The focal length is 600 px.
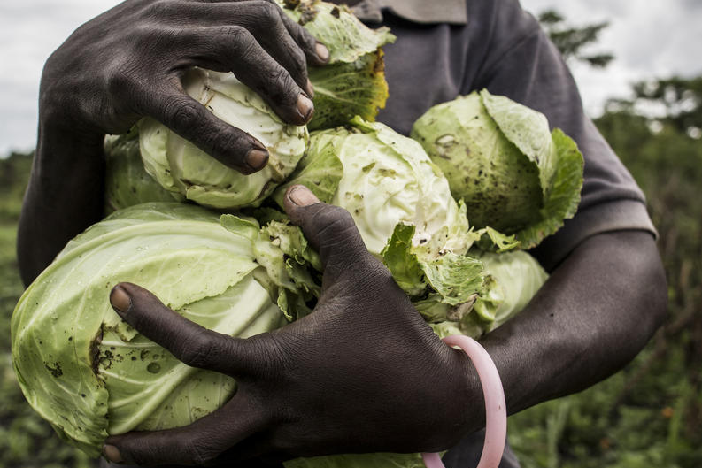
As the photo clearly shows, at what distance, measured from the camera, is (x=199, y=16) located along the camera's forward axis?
1024mm

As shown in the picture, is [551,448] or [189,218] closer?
[189,218]

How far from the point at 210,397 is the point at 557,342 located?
0.76 meters

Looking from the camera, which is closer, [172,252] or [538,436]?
[172,252]

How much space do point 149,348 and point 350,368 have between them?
36 cm

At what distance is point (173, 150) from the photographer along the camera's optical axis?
104cm

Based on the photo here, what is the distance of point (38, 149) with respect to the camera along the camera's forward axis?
125cm

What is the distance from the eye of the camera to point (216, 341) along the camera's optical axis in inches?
37.9

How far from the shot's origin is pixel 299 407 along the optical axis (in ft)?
3.40

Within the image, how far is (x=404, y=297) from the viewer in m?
1.05

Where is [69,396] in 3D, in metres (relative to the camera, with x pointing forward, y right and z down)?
(1.11, -0.53, 0.31)

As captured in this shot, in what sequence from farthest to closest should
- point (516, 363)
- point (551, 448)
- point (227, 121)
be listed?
point (551, 448), point (516, 363), point (227, 121)

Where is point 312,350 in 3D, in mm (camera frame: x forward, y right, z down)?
(994, -66, 193)

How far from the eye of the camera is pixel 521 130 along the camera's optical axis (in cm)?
131

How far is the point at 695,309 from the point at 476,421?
4.45 metres

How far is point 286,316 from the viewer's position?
109cm

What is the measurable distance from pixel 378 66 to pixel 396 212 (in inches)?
12.7

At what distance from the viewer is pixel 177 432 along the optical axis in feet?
3.44

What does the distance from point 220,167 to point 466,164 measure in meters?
0.54

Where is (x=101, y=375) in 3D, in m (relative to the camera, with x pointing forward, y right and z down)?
(1.05, -0.45, 0.25)

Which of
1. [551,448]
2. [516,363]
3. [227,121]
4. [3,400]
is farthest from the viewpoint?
[3,400]

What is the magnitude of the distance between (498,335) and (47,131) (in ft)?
3.35
